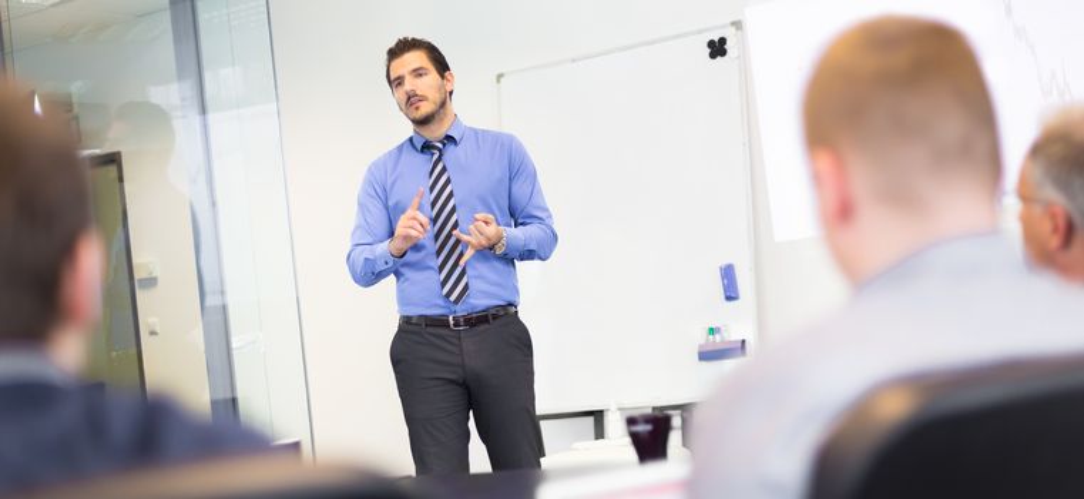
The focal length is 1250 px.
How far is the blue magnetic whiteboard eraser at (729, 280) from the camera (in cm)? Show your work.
Endpoints: (726, 263), (732, 301)
Physical size ≈ 14.8 cm
Size in pixels = sqrt((732 - 726)^2 + (301 - 263)^2) = 38 px
Distance from the camera = focal length * physical size / size in pixels = 1250 * 14.8 / 38 = 486.8 cm
